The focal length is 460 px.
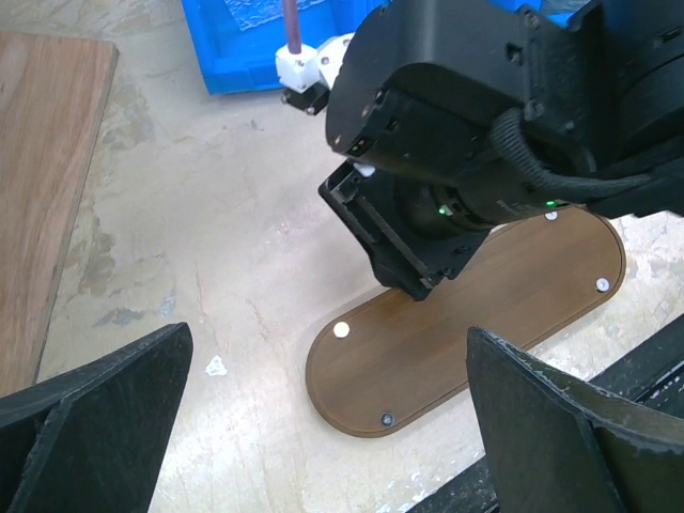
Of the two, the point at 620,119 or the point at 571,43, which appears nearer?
the point at 620,119

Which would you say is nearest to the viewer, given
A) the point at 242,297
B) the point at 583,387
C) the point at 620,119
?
the point at 583,387

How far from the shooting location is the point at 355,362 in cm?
37.3

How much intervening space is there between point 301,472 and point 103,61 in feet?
1.415

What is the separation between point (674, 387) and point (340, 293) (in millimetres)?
310

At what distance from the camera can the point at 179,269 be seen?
41.5 centimetres

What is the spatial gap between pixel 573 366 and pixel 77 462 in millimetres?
413

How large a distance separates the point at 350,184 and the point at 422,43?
13.3 centimetres

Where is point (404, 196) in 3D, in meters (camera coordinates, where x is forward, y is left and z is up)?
(0.263, -0.036, 0.034)

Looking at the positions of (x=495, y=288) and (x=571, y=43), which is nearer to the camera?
(x=571, y=43)

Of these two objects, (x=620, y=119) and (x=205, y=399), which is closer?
(x=620, y=119)

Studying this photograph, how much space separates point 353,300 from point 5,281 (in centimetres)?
29.6

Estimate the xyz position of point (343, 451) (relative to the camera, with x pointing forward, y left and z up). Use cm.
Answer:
(37.8, -0.1, -16.0)

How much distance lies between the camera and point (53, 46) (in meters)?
0.461

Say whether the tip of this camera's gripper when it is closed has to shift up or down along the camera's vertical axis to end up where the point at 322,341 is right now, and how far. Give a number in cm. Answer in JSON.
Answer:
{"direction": "down", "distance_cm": 4.4}

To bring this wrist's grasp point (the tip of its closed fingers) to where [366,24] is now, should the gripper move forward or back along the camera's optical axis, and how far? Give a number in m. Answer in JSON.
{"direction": "forward", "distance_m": 0.027}

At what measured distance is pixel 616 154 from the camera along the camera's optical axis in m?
0.151

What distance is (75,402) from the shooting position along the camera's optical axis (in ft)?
0.282

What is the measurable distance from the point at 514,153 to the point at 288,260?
28.7cm

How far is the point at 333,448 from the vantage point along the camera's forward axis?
378 mm

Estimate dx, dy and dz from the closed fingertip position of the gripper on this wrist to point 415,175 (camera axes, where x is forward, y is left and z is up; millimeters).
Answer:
(40, -35, 58)

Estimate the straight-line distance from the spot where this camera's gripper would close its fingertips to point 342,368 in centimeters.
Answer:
23.2

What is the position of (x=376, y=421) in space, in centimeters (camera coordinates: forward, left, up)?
(36.3, -2.7, -13.0)

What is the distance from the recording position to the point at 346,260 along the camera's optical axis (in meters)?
0.423

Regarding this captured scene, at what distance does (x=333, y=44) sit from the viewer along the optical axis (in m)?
0.256

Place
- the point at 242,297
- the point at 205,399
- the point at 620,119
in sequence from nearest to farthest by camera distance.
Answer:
the point at 620,119 → the point at 205,399 → the point at 242,297

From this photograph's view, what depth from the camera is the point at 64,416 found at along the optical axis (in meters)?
0.082
